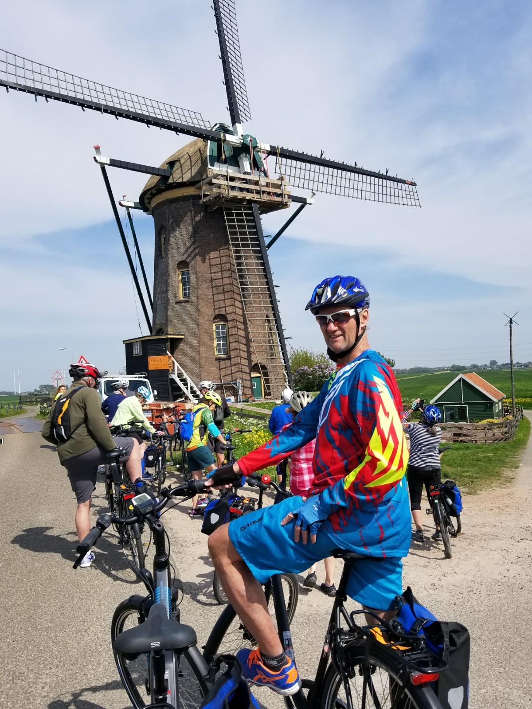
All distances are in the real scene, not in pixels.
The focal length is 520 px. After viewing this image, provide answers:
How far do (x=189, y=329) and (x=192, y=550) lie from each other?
20438mm

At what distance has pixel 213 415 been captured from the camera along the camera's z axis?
30.8ft

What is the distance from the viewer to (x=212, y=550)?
2428 millimetres

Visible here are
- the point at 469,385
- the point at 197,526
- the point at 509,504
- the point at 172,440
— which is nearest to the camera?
the point at 197,526

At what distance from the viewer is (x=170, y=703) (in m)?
2.40

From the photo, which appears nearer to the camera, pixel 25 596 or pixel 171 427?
pixel 25 596

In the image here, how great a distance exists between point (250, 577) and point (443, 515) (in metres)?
5.01

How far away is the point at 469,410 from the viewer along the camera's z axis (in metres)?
33.8

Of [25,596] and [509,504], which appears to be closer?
[25,596]

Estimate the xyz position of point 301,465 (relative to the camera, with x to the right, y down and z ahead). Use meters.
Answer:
(0.36, 1.12, 5.24)

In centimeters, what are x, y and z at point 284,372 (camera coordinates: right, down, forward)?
(92, 90, 2591)

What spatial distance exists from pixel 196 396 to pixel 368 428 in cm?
2402

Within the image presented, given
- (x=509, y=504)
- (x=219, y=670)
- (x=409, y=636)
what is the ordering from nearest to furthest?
(x=409, y=636) < (x=219, y=670) < (x=509, y=504)

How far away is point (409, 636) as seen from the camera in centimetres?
204

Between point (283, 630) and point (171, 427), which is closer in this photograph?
point (283, 630)

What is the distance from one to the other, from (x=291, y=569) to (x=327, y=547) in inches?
8.3

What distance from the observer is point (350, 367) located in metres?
2.42

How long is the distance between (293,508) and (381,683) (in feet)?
2.61

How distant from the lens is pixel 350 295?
2580mm

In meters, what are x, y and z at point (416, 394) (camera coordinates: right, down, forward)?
(18.78, 4.97, 65.00)

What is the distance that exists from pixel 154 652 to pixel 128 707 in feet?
4.46

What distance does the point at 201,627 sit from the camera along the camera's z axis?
4445mm

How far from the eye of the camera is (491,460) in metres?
16.1
